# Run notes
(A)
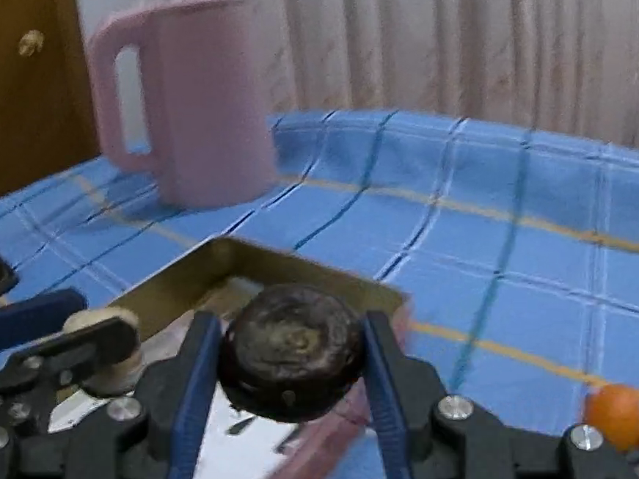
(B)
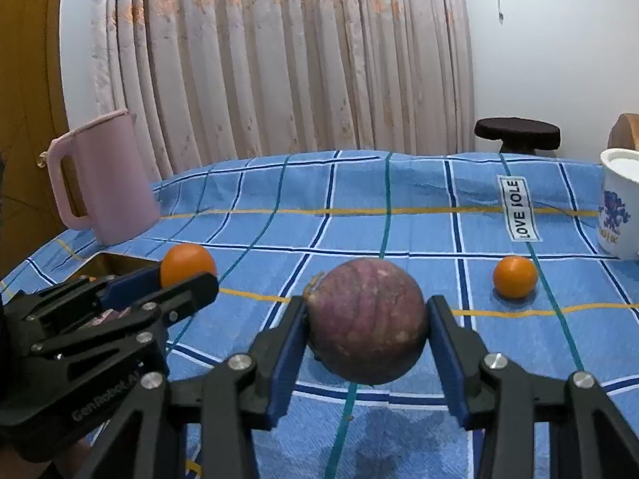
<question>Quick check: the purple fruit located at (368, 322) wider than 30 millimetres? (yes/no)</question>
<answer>yes</answer>
